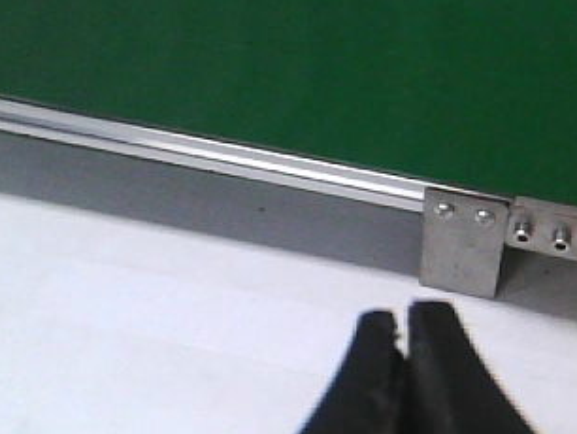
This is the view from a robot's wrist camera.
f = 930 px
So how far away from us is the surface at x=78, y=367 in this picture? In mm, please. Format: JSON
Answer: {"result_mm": 400}
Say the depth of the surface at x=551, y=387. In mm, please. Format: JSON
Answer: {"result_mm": 374}
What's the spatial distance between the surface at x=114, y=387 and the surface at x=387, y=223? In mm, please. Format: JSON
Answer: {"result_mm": 135}
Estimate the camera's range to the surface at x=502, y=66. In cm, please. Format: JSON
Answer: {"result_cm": 38.2}
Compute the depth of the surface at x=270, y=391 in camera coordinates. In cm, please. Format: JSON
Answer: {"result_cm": 38.6}
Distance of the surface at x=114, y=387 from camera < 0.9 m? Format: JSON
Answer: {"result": true}
